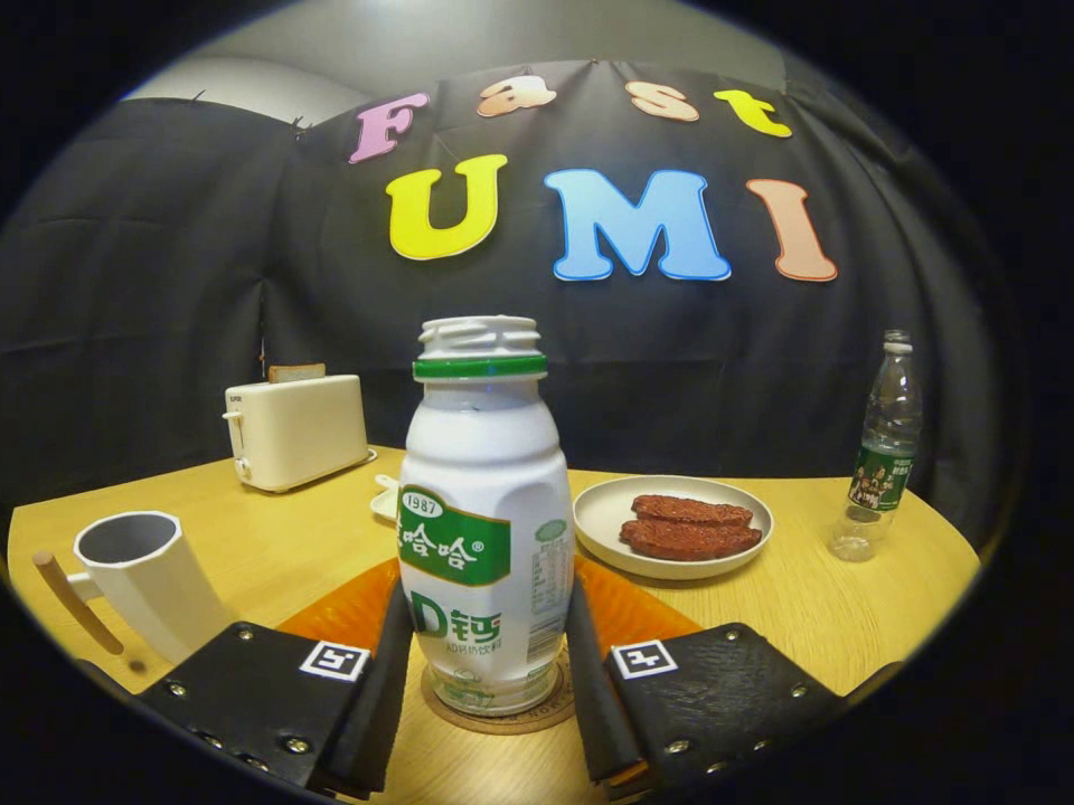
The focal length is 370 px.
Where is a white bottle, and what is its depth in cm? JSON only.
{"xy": [482, 515], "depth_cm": 8.6}
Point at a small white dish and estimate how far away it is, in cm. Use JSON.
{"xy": [602, 504], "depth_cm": 39.6}
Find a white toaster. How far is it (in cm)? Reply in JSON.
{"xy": [293, 420], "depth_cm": 51.4}
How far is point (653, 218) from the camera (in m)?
0.591
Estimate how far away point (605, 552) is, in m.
0.278
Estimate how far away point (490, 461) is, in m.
0.088
